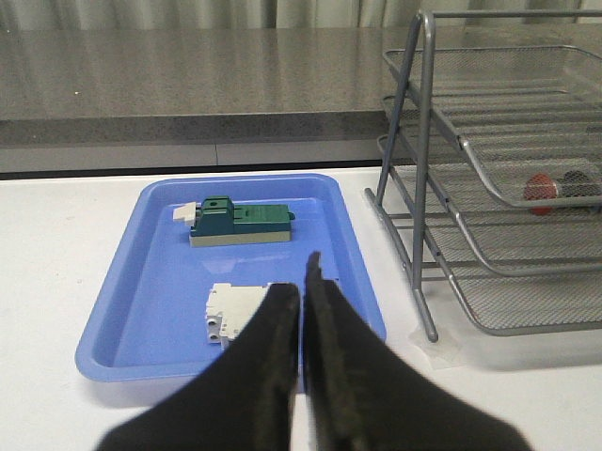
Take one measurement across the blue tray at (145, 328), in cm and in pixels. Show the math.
True size ~ 26.6 cm
Edge pixels: (100, 292), (357, 243)
Size in pixels = sqrt((357 - 100)**2 + (292 - 243)**2) = 262 px
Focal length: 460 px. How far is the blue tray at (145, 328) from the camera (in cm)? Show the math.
Depth = focal length * true size / size in pixels = 460 * 26.6 / 262 = 46.7 cm
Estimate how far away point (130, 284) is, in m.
0.478
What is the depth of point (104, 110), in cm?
67.8
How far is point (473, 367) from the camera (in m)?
0.410
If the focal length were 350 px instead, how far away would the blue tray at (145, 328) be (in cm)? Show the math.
Depth = focal length * true size / size in pixels = 350 * 26.6 / 262 = 35.5 cm
